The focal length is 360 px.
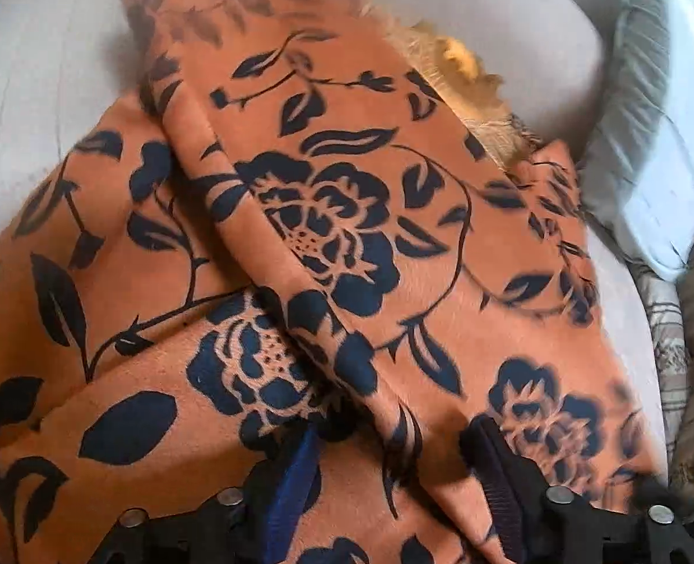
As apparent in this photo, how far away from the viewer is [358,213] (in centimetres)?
13.1

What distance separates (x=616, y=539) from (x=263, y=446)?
0.316 ft

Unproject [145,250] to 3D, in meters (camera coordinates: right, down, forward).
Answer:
(-0.064, -0.012, 0.102)

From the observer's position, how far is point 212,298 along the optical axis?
0.344 feet

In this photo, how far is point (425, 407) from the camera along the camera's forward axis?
0.109m

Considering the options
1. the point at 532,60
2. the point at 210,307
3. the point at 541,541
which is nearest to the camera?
the point at 541,541

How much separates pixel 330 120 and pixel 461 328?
0.103m

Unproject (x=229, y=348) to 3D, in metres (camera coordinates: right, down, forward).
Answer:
(-0.034, 0.018, 0.099)

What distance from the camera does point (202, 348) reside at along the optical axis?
96 mm

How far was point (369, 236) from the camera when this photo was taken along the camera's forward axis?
129mm

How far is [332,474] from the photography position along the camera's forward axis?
0.319ft

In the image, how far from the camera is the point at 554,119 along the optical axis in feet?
1.203

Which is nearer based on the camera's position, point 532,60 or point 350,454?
point 350,454

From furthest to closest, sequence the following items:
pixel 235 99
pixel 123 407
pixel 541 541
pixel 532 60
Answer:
pixel 532 60 → pixel 235 99 → pixel 123 407 → pixel 541 541

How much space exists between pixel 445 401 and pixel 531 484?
0.046m

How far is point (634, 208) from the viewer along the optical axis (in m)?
0.338

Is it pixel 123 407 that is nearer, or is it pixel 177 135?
pixel 123 407

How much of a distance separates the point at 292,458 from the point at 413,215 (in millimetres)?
99

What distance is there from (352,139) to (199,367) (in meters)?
0.107

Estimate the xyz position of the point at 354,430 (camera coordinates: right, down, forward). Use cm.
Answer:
(0.2, 4.6, 10.6)

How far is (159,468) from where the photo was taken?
0.080m

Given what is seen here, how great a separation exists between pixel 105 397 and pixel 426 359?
4.07 inches

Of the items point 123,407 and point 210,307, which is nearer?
point 123,407
